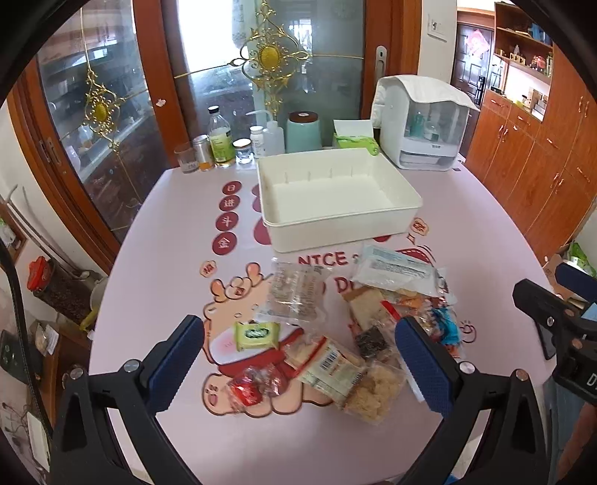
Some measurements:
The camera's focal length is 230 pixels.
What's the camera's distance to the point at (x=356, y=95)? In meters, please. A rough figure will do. Roughly 0.61 m
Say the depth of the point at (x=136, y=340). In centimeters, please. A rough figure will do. Roughly 32 cm
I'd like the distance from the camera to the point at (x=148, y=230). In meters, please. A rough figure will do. Roughly 0.50 m
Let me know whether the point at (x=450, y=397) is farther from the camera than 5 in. No
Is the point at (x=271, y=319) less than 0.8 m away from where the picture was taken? Yes
